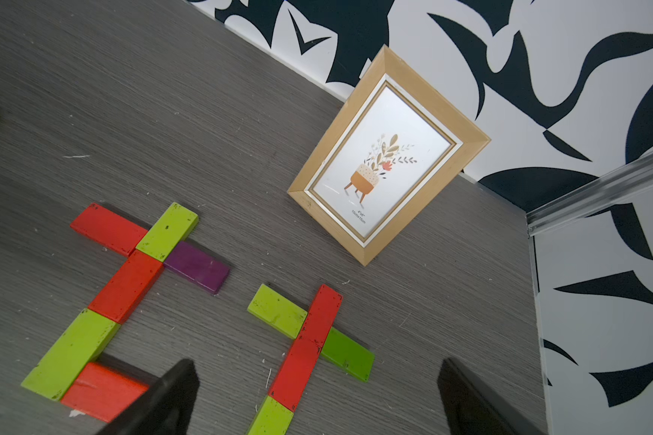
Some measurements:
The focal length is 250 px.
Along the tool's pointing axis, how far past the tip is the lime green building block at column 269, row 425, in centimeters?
The lime green building block at column 269, row 425 lies ahead of the gripper tips, along the gripper axis, by 6.6 centimeters.
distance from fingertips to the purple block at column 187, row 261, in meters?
The straight-line distance between the gripper tips and the purple block at column 187, row 261 is 0.219 meters.
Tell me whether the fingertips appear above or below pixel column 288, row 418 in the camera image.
In the camera image, the fingertips are above pixel column 288, row 418.
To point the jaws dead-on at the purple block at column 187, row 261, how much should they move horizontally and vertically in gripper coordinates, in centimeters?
In the end effector's frame, pointing the fingers straight at the purple block at column 187, row 261 calls for a shift of 14.2 centimeters left and 5.9 centimeters down.
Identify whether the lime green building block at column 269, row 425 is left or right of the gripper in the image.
With the gripper as reference, the lime green building block at column 269, row 425 sits to the left.
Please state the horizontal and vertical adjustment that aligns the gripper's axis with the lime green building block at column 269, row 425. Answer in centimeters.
To center the lime green building block at column 269, row 425 on the tool axis, the gripper moves 4.9 centimeters left and 16.4 centimeters down.
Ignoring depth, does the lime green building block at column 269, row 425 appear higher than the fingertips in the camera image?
No.
